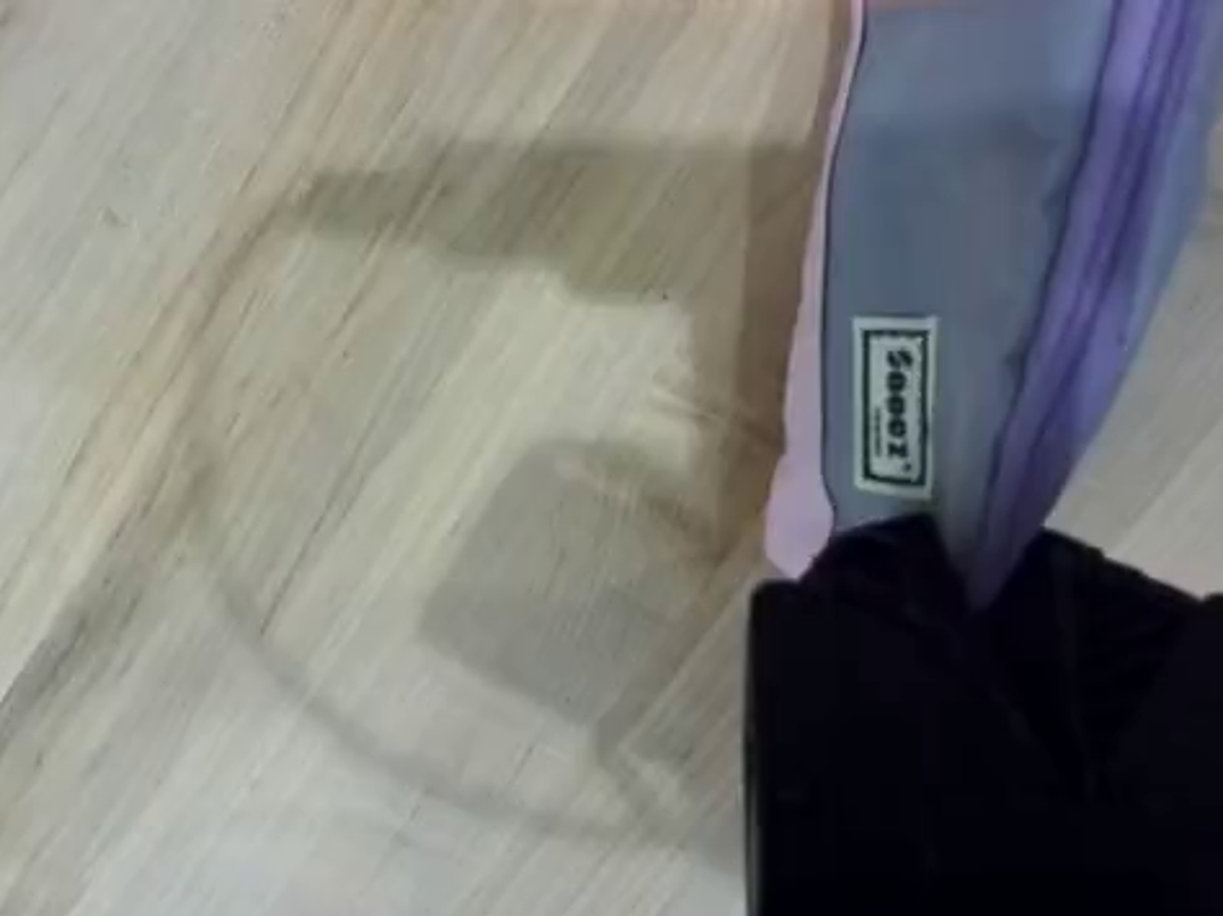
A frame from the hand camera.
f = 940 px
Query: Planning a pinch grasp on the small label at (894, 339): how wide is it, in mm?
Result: 15 mm
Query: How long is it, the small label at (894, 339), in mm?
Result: 35 mm
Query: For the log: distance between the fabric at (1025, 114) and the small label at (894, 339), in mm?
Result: 47 mm
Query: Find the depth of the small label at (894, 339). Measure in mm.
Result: 187 mm
